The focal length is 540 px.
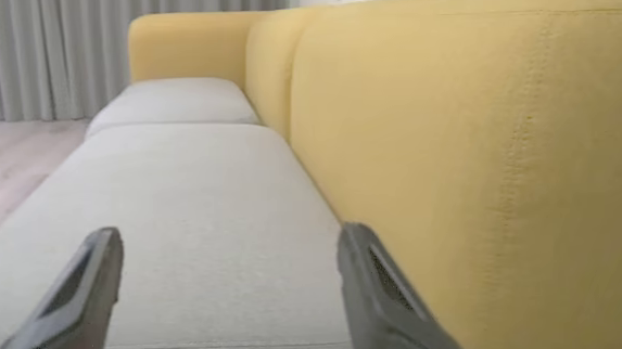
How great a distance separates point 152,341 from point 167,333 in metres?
0.02

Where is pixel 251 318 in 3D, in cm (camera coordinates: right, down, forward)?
(-6.2, 14.9, 54.5)

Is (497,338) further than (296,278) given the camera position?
No

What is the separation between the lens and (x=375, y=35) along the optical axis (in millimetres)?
865

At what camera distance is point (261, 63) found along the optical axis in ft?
6.73

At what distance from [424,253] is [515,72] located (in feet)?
0.70

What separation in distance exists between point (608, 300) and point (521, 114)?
0.19 metres

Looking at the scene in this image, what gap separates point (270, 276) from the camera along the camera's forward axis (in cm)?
61.8

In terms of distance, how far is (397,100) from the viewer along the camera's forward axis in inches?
28.01

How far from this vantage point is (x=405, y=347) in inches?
3.14

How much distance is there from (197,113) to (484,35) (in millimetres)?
1260

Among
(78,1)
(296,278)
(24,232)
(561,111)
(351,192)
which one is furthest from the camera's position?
(78,1)

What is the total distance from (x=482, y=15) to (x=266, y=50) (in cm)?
139.0

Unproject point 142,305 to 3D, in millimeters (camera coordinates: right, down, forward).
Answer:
(-178, 139, 542)

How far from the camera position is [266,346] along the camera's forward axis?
1.725 feet

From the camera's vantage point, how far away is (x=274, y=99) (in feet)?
5.53

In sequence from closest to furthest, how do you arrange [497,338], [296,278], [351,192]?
[497,338], [296,278], [351,192]

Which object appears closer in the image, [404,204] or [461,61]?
[461,61]

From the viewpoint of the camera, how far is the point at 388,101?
29.27 inches

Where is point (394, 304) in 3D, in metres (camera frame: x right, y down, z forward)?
(0.013, 0.021, 0.089)

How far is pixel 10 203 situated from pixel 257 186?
1.34 m

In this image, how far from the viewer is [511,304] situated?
1.719ft

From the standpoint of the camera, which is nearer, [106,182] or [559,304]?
[559,304]
